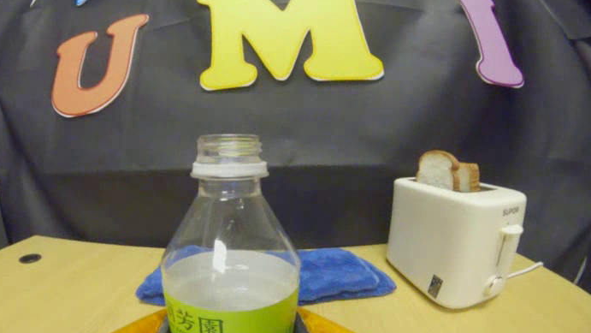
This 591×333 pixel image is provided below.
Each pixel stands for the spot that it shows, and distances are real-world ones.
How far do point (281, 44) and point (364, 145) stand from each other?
254 mm

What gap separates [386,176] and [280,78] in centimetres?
26.7

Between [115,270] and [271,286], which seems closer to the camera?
[271,286]

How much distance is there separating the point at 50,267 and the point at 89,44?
633 mm

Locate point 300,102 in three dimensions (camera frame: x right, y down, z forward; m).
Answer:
(0.012, -0.127, 0.468)

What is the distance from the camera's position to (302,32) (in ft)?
1.52

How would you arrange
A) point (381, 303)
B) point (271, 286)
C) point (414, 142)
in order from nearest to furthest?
1. point (271, 286)
2. point (381, 303)
3. point (414, 142)

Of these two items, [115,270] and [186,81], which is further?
[186,81]

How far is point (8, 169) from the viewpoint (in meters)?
0.48

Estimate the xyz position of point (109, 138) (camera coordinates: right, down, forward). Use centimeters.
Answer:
(-39.4, -7.9, 48.6)

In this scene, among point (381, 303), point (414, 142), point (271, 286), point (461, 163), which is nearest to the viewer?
point (271, 286)

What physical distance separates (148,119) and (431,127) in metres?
0.54

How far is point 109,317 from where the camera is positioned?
21.7cm

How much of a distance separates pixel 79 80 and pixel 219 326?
73.6 centimetres

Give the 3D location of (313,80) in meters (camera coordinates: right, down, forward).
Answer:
(0.037, -0.172, 0.467)

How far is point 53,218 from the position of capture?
0.51 metres

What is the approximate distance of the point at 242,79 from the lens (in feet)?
1.55

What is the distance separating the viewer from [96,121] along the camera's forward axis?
0.49m

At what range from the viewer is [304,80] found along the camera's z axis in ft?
1.53

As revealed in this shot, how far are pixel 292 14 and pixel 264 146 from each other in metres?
0.31

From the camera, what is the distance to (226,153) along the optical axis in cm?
9.7

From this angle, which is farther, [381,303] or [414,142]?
[414,142]

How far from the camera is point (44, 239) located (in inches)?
16.73
